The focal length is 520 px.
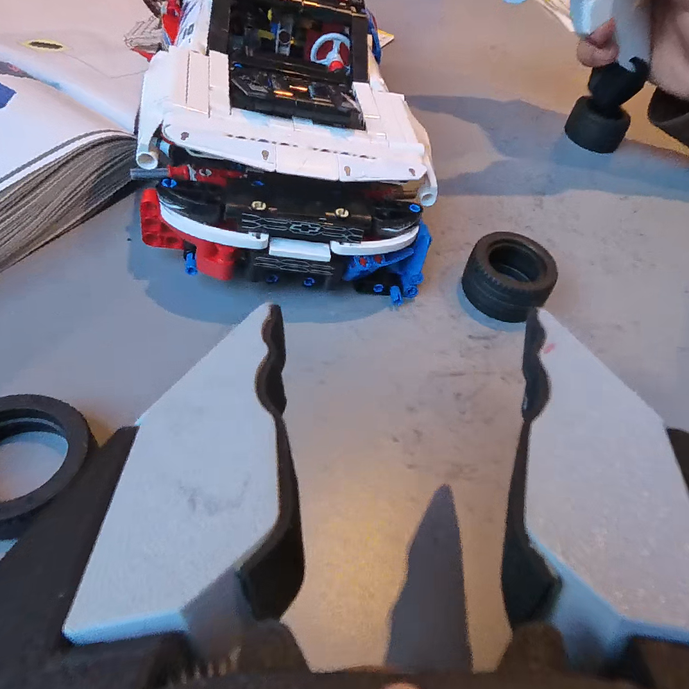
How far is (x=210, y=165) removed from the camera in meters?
0.227

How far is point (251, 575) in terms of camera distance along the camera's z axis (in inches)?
2.71

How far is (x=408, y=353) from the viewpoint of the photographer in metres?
0.226

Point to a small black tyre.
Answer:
(509, 276)

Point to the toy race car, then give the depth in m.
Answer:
(283, 134), 0.212 m

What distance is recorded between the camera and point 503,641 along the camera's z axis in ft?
0.513

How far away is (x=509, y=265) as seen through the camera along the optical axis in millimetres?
264

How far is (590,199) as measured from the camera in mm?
326

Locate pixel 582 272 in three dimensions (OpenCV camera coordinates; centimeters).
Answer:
(13.6, -4.1, 27.8)

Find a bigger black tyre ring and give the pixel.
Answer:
[3, 464]

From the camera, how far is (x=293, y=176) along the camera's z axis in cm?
22.1

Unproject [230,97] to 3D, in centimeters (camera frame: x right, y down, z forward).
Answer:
(-4.5, -10.3, 22.6)

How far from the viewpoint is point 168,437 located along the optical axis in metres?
0.092

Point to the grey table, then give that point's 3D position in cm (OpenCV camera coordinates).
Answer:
(557,181), at (14.5, -10.9, 33.4)

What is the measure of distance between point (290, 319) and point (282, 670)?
180mm
